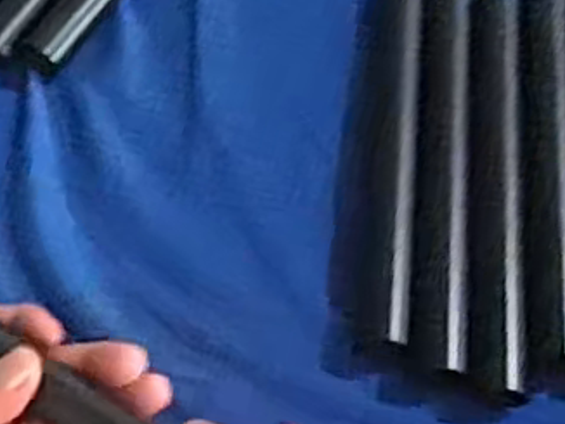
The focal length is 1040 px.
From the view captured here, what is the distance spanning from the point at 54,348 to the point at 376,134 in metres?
0.198

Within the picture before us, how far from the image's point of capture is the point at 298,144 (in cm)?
52.5

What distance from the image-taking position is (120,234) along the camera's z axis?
1.634 feet

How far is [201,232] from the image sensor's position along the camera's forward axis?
1.651ft

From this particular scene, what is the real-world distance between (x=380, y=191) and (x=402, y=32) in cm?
9.6

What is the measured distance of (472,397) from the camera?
0.461 metres

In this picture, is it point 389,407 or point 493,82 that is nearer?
point 389,407

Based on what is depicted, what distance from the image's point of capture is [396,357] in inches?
18.52

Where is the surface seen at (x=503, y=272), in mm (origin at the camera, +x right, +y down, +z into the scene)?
(99, 27, 480)

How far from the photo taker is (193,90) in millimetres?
540

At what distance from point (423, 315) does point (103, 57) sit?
21.5cm

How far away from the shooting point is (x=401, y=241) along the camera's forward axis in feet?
1.594

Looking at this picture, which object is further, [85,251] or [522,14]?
[522,14]

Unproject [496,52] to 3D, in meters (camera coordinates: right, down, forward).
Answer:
(0.108, -0.081, 0.539)

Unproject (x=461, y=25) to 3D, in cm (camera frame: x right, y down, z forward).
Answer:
(9.2, -9.7, 54.6)

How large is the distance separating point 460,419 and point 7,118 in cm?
26.6

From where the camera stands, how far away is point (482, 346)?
0.464 metres

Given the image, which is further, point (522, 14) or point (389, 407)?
point (522, 14)

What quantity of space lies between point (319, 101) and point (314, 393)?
0.152 meters

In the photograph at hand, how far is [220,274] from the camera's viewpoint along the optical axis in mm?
494

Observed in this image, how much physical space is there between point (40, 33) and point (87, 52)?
0.088ft
